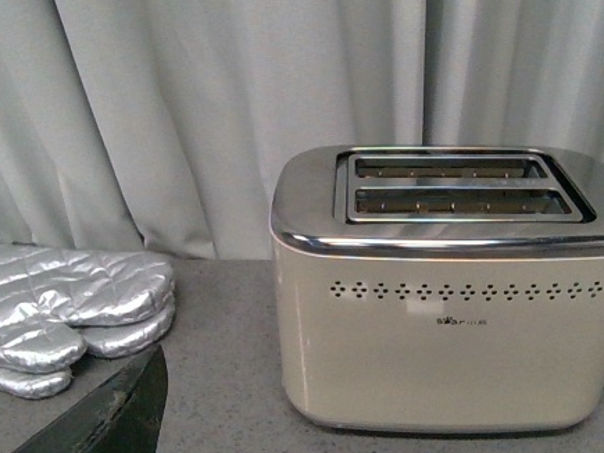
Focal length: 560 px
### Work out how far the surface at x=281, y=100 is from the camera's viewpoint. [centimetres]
53.1 cm

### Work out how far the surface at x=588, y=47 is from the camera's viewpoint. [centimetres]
49.9 cm

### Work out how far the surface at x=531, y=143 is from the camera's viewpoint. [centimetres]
58.1 cm

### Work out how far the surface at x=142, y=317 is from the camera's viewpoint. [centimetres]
51.5 cm

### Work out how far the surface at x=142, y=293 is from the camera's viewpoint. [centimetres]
51.7 cm

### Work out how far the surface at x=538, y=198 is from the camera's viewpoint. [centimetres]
37.8 cm

